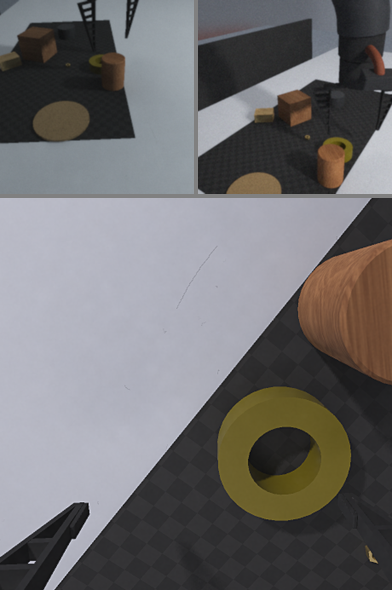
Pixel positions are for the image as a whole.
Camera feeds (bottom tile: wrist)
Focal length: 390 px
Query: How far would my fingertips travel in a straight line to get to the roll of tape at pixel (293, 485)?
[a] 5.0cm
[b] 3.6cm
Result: a
